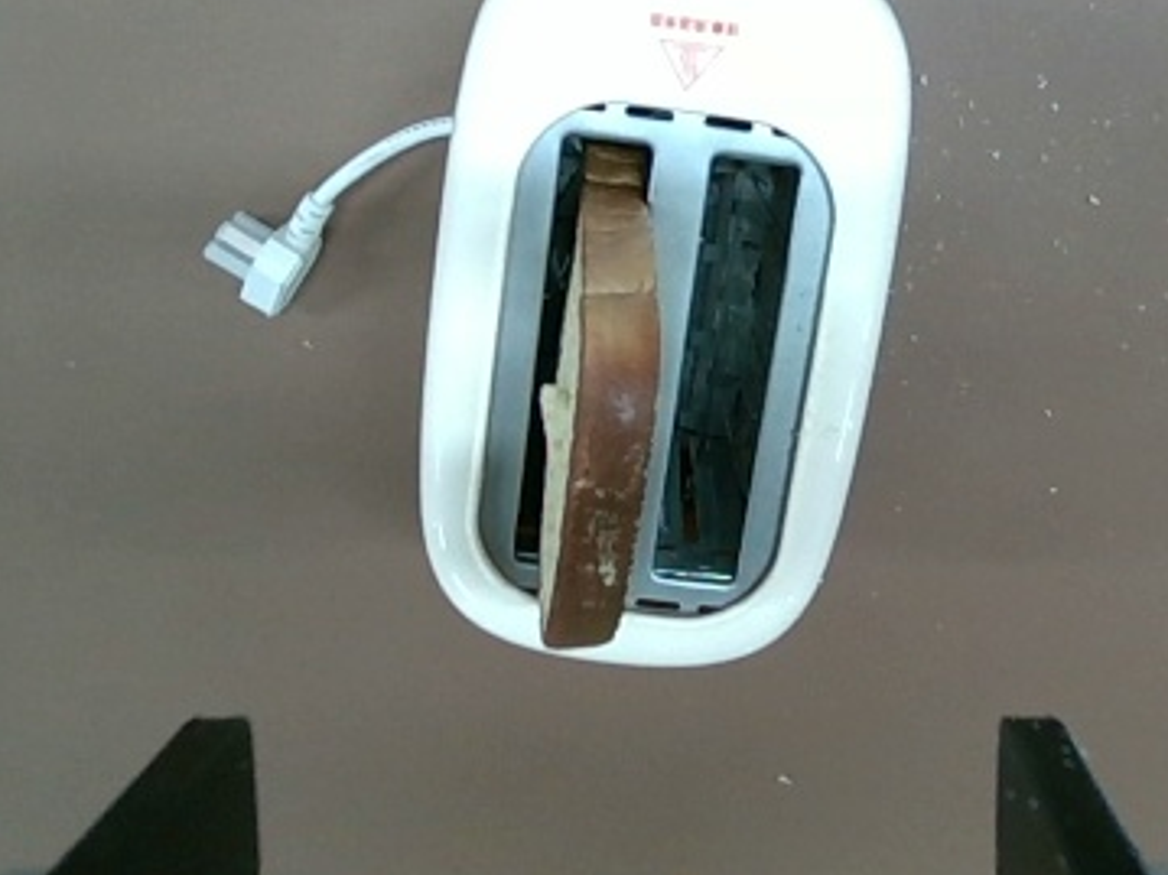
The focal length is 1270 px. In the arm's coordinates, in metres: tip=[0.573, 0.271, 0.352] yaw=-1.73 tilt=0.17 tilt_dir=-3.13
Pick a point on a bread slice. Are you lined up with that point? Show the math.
Bread slice: at (593, 408)
Where the gripper would land: (647, 404)
Gap right in the picture ≈ -0.012 m
Gap up in the picture ≈ 0.000 m
Picture right, in the arm's axes = (cos(yaw), sin(yaw)) = (cos(-1.73), sin(-1.73)) = (-0.159, -0.987)
Picture up, in the arm's axes = (-sin(yaw), cos(yaw)) = (0.987, -0.159)
Move = gap right · picture right + gap up · picture up = -0.012 · (-0.159, -0.987) + 0.000 · (0.987, -0.159) = (0.002, 0.012) m
New position = tip + move = (0.573, 0.271) + (0.002, 0.012) = (0.575, 0.283) m
Length of the move = √(0.002² + 0.012²) = 0.012 m
Lined up (within 0.02 m)? 0.012 < 0.02, so yes
